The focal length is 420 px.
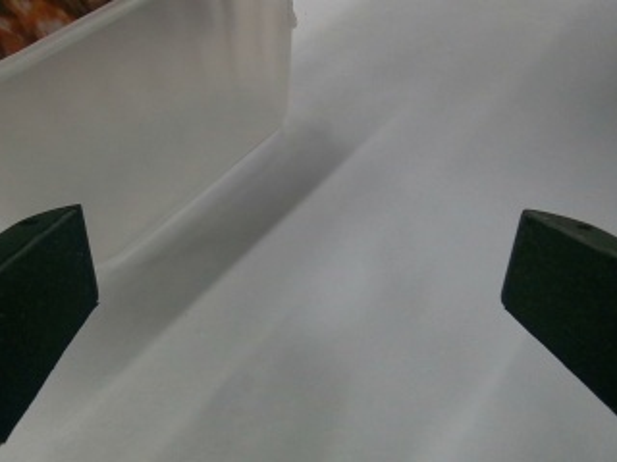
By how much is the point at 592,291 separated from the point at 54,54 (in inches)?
4.94

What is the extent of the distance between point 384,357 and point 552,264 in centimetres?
7.6

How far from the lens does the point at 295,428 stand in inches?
5.27

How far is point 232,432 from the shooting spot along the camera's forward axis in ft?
0.436

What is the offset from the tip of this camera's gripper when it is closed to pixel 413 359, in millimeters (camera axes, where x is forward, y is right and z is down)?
(34, 36, 42)

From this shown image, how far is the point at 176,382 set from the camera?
14.2cm

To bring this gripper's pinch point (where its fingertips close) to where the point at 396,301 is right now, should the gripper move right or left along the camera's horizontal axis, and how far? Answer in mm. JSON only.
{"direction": "right", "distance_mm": 33}

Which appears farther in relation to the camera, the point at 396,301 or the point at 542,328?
the point at 396,301

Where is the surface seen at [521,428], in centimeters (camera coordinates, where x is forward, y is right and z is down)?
(13.4, 6.5, 6.1)

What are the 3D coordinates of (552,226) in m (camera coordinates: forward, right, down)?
(0.082, 0.045, -0.001)

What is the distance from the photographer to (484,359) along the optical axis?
146mm

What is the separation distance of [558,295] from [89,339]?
0.148 meters

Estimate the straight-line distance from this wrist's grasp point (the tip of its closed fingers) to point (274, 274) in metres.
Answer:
0.056

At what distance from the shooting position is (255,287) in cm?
16.2

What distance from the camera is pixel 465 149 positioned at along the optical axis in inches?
7.88

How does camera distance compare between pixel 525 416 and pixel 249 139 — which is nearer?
pixel 525 416

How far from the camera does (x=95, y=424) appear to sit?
13.4 cm

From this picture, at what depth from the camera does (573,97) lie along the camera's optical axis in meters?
0.219

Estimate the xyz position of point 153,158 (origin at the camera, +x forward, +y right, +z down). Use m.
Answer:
(0.148, -0.057, -0.026)

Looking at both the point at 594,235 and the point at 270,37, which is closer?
the point at 594,235

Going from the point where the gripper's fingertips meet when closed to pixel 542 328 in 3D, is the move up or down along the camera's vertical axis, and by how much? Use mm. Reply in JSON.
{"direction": "down", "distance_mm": 17}

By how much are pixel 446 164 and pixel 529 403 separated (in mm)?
102

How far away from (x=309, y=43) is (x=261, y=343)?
0.604 feet

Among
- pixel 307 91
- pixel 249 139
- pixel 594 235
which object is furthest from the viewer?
pixel 307 91

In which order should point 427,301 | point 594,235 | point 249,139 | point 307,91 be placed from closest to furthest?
point 594,235, point 427,301, point 249,139, point 307,91

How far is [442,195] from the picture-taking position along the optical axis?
7.29 inches

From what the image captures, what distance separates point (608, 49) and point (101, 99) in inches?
10.22
